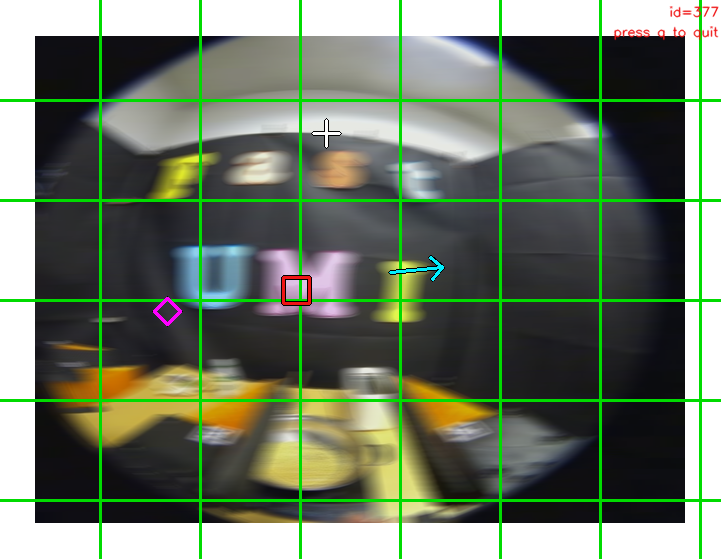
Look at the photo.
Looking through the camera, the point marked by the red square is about 0.879 m away.
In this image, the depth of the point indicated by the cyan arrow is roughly 1.021 m.
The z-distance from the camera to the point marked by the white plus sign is 0.948 m.
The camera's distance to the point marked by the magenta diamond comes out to 0.706 m.
